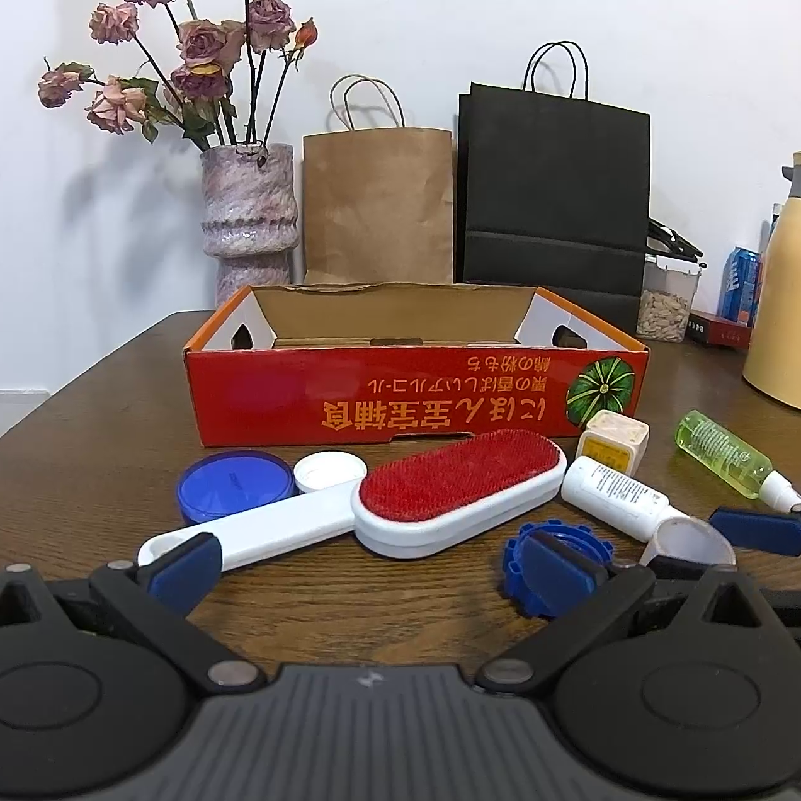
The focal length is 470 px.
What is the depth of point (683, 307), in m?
0.57
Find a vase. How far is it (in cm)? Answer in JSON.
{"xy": [250, 208], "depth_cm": 53.0}
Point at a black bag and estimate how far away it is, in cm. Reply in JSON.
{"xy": [551, 174], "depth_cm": 50.5}
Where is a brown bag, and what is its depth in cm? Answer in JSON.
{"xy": [376, 189], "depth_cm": 56.9}
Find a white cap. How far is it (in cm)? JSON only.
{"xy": [320, 470], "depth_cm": 26.2}
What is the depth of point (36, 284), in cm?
70.3
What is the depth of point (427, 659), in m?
0.17
